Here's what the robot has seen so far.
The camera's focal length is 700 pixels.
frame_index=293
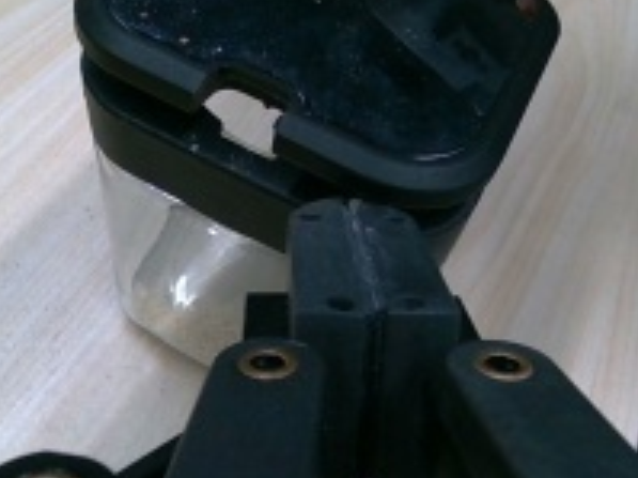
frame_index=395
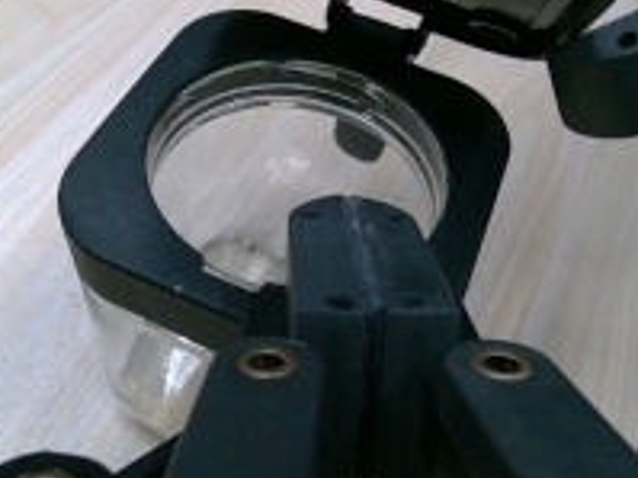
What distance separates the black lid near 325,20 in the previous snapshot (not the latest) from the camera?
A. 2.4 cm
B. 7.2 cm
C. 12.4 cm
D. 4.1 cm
C
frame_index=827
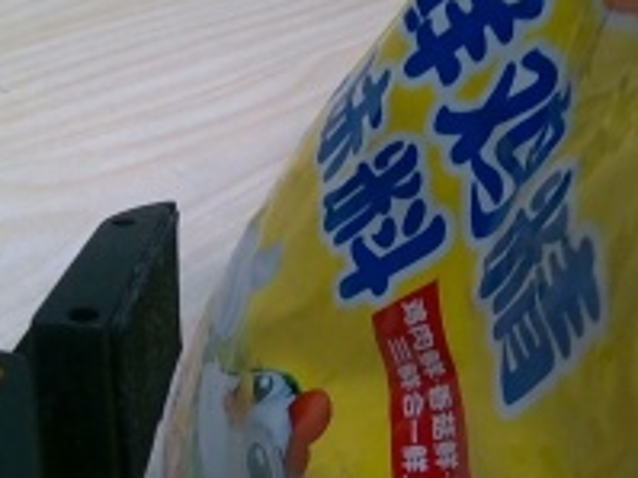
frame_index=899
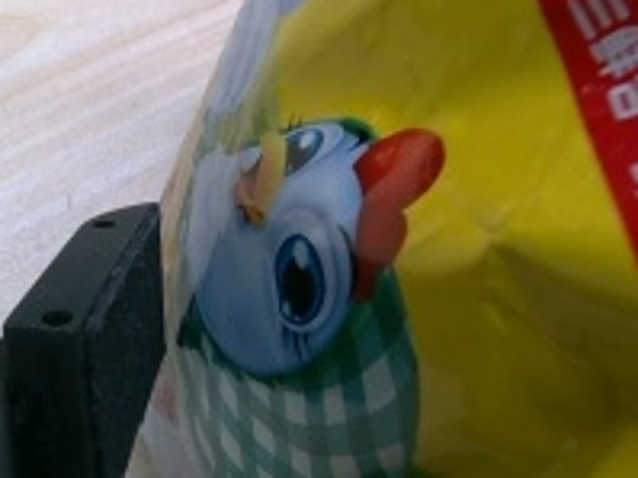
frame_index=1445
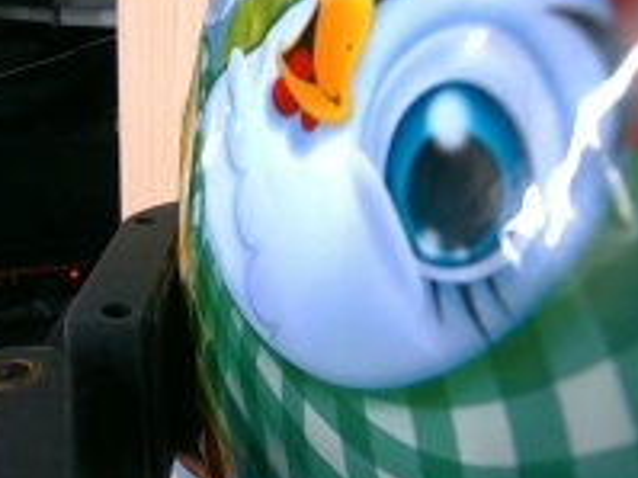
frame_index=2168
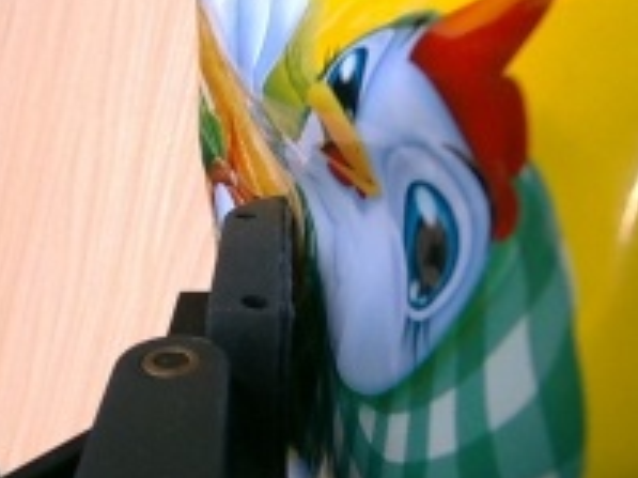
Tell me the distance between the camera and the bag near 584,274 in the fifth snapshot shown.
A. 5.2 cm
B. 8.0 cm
A
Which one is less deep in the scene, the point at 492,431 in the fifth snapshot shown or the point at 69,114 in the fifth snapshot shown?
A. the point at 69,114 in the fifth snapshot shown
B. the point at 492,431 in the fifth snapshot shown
B
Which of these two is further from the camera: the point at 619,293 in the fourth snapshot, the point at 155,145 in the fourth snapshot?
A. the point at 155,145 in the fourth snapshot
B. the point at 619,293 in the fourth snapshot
A
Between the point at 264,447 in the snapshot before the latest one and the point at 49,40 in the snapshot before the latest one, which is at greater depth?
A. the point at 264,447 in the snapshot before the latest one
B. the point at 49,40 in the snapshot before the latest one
B
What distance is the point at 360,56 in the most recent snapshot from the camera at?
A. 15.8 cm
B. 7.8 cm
B
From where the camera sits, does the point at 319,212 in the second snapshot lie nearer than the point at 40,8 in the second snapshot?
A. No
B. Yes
B
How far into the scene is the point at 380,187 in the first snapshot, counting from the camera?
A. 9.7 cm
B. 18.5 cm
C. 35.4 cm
A
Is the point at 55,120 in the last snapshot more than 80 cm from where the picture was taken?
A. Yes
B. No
B
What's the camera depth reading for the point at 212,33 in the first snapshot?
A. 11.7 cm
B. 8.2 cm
A
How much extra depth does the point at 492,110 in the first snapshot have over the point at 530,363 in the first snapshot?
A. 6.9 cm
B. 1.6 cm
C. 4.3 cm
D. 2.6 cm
C
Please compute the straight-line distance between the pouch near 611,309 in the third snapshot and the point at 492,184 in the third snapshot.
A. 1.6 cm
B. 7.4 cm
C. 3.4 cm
C
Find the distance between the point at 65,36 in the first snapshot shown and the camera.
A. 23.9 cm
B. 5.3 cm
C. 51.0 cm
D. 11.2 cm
A
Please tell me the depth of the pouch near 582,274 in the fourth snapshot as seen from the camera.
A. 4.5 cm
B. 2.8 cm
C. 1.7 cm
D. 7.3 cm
A
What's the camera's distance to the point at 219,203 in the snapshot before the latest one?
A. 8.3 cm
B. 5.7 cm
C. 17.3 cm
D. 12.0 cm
A
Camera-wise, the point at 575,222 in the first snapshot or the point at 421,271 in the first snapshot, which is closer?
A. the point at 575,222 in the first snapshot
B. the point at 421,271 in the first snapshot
B
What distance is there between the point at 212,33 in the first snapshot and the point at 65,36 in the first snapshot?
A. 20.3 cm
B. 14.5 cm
B
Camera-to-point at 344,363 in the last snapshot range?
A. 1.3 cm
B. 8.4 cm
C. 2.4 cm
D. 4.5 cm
B
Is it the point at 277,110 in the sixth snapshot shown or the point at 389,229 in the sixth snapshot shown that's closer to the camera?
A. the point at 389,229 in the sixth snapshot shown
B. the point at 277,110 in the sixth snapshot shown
A
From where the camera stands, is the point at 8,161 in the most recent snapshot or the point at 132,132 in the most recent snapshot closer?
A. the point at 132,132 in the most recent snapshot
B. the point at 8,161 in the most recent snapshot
A
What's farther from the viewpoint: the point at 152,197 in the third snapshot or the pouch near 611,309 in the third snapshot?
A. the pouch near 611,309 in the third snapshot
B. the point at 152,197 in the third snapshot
B
